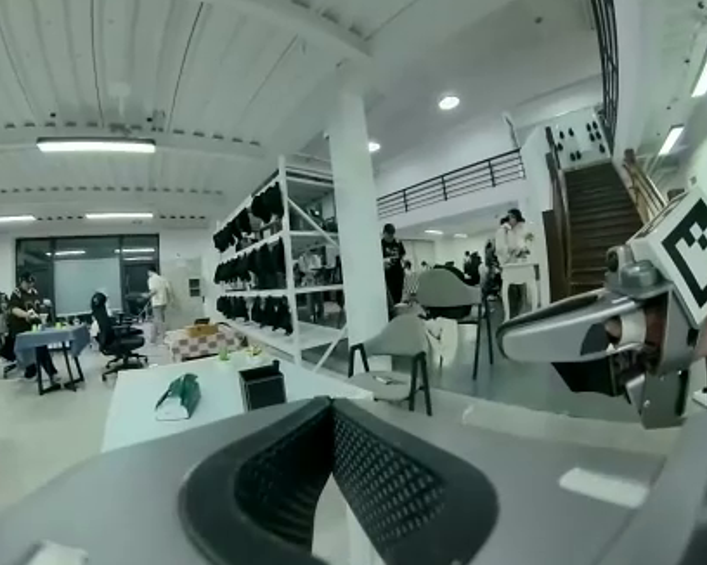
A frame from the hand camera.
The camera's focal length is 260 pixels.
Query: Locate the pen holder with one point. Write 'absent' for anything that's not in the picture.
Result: (x=260, y=385)
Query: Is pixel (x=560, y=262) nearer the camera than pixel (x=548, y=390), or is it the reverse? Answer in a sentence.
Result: The closer one is pixel (x=548, y=390).
